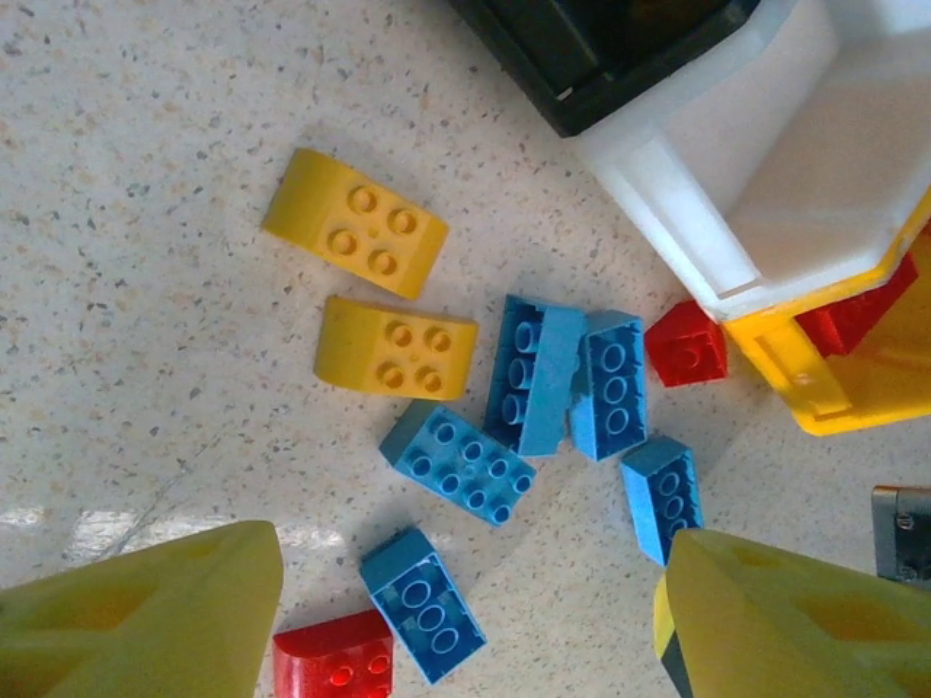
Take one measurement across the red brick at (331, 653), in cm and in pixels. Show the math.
Real size ≈ 4.9 cm
Endpoints: (274, 653), (393, 653)
Apparent size = 393 - 274 = 119 px
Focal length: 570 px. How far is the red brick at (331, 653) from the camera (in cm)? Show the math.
Distance from the camera = focal length × real size / apparent size = 570 × 4.9 / 119 = 23.5 cm
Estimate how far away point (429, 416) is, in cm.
22.5
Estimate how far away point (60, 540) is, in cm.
19.4
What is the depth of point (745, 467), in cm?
35.5
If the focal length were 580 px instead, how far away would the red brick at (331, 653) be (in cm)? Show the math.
Distance from the camera = focal length × real size / apparent size = 580 × 4.9 / 119 = 23.9 cm
